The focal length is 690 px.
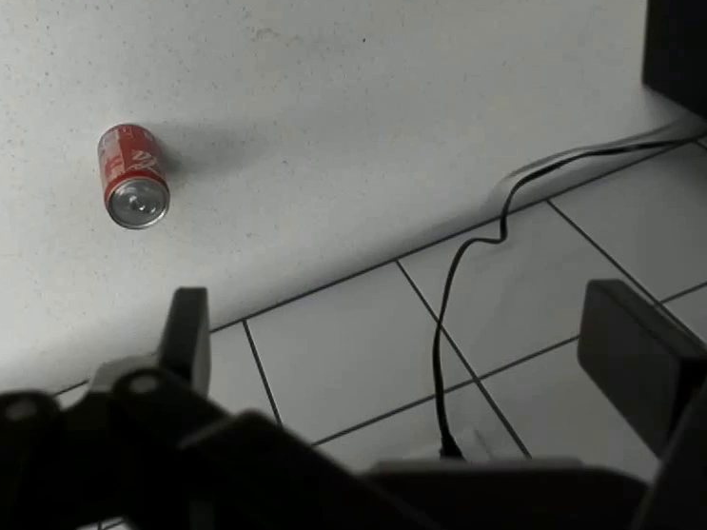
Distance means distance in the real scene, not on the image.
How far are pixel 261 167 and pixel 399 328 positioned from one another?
0.238 metres

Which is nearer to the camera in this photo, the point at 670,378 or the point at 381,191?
the point at 670,378

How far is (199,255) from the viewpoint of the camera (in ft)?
2.503

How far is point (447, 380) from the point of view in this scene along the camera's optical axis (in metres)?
0.737

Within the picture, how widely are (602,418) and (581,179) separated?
1.103 feet

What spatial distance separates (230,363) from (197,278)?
10.7 centimetres

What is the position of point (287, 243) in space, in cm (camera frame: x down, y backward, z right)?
(-2.5, -79.9, -7.7)

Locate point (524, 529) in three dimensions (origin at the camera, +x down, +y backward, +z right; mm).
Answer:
(32, -90, 20)

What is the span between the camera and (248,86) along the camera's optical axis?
66.0 cm

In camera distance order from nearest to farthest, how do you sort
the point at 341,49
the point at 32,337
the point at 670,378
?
1. the point at 670,378
2. the point at 341,49
3. the point at 32,337

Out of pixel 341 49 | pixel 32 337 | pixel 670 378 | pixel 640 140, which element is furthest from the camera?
pixel 640 140

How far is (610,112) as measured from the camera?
85.4cm

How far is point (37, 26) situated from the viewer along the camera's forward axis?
1.819ft

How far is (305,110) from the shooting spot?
0.700 meters

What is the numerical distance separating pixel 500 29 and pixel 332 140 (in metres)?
0.203

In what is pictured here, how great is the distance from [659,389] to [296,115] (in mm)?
602

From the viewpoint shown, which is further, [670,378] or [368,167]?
[368,167]

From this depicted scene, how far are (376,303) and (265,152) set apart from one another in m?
0.230

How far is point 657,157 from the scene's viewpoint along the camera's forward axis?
91.7 centimetres

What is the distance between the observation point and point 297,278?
0.838 meters

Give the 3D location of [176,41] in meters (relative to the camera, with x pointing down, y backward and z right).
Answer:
(-0.203, -0.608, -0.161)

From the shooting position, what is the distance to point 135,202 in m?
0.576
